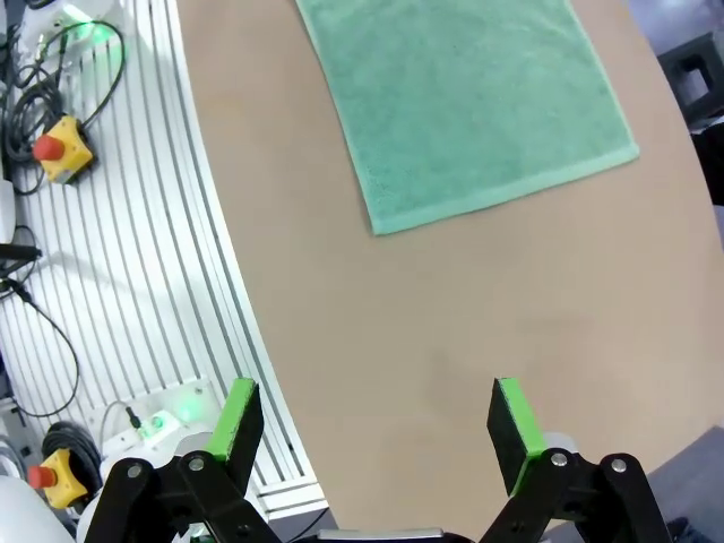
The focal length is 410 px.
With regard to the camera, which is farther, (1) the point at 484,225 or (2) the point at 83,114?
(2) the point at 83,114

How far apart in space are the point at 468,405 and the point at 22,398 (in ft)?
2.41

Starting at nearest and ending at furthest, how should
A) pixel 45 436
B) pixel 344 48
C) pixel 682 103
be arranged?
pixel 344 48, pixel 45 436, pixel 682 103

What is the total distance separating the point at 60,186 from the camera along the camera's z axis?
530 mm

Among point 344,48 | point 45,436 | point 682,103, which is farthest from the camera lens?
point 682,103

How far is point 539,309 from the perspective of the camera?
40.5 centimetres

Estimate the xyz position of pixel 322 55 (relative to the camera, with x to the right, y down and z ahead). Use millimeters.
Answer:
(-44, -241, 397)

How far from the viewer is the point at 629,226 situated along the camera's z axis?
40.7 cm

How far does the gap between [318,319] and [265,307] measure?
0.05 meters

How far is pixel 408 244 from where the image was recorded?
1.318 ft

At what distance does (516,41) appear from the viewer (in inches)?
15.76

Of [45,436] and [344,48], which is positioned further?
[45,436]

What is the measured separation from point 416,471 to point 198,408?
0.31m

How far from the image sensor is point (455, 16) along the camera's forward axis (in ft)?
1.31

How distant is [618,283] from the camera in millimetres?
408

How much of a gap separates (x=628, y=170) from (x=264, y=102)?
42.4cm

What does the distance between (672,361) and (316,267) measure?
1.494 ft

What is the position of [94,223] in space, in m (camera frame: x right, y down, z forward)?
(-0.411, -0.086, 0.531)

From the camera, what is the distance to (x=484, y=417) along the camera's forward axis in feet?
1.33

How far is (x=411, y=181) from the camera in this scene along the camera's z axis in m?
0.40

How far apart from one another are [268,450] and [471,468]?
29.0 centimetres

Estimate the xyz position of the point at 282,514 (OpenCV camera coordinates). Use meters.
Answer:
(-0.124, 0.357, 0.548)

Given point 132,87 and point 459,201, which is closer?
point 459,201
